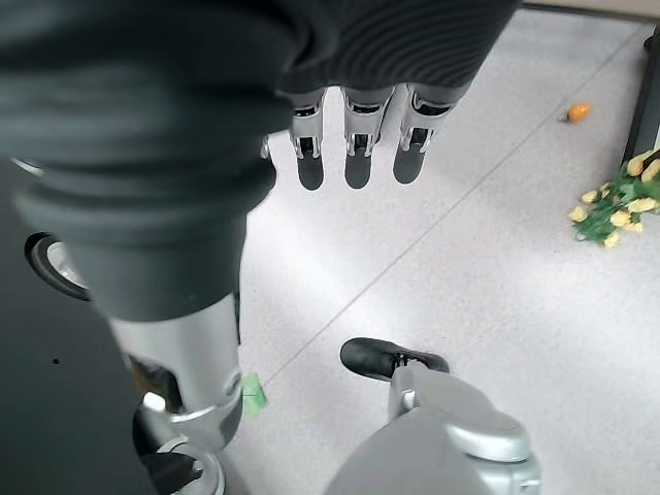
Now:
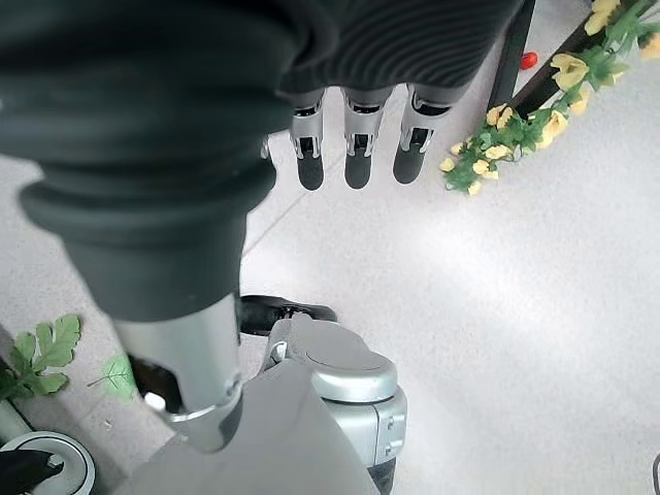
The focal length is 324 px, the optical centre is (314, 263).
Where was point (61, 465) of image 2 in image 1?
[201, 471]
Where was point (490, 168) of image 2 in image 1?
[632, 220]
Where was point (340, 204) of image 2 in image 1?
[454, 252]
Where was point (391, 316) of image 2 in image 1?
[510, 373]
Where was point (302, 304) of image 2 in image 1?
[415, 352]
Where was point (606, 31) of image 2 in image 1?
out of view
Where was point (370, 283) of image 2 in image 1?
[486, 335]
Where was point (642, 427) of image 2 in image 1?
out of view
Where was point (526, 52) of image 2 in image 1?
out of view
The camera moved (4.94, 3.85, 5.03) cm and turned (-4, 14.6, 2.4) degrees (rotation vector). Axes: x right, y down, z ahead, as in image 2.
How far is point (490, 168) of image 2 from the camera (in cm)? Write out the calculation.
In image 1: (632, 220)
Lens distortion: small
Without the rotation = (632, 220) rotated by (4, -14.6, -2.4) degrees = (500, 197)
Disparity in y = 197 - 168 = 29 px
Pixels from centre = 197 - 263 = -66 px
Depth = (focal length * move down - pixels from centre * move ahead) / disparity = (324 * 3.85 - (-66) * 5.03) / 29 = (1247.4 - (-331.98)) / 29 = 1579.38 / 29 = 54.5 cm
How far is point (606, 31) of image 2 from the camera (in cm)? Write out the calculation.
In image 1: out of view, so can't triangulate
Estimated depth: about 29.9 cm
